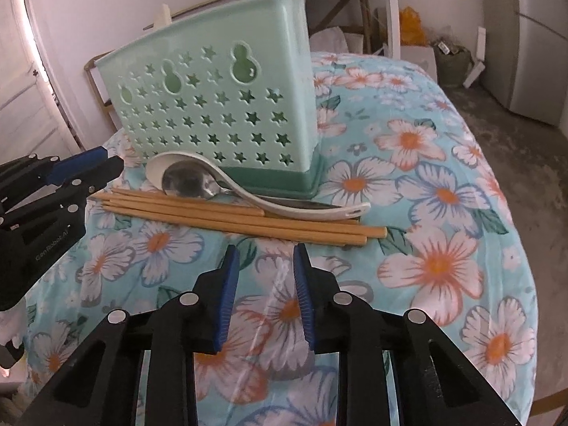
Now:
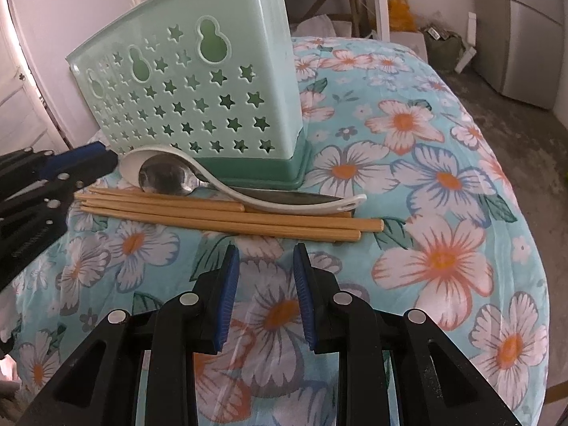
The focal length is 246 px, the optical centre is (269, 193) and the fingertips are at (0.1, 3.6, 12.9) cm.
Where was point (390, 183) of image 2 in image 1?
[395, 196]
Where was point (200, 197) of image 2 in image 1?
[222, 202]
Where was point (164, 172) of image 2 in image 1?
[188, 177]
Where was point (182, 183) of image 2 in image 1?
[205, 188]
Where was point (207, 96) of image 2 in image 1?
[235, 112]
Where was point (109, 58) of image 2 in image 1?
[142, 69]
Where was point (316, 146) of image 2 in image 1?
[329, 161]
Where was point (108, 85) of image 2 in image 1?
[138, 93]
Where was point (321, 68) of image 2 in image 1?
[334, 85]
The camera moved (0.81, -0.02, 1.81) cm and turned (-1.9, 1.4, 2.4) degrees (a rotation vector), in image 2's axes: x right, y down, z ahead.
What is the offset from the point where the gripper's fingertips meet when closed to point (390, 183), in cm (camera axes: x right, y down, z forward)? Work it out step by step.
In image 1: (395, 196)
Lens distortion: too large to triangulate
Depth by eye ≈ 13.9 cm
Right of the camera ≈ 7.5 cm
Down from the camera ≈ -0.6 cm
Offset = (right, down, depth) - fingertips = (7.5, -0.6, 13.9) - (0.1, 3.6, 12.9) = (7.4, -4.2, 1.0) cm
Would the fingertips close on that exact spot? no
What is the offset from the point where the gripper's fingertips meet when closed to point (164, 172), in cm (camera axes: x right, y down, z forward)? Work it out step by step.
In image 1: (188, 177)
Lens distortion: too large to triangulate
Depth by eye ≈ 16.4 cm
Right of the camera ≈ -7.5 cm
Down from the camera ≈ -1.5 cm
Offset = (right, down, depth) - fingertips = (-7.5, -1.5, 16.4) - (0.1, 3.6, 12.9) = (-7.6, -5.1, 3.5) cm
Would the fingertips close on that exact spot? no
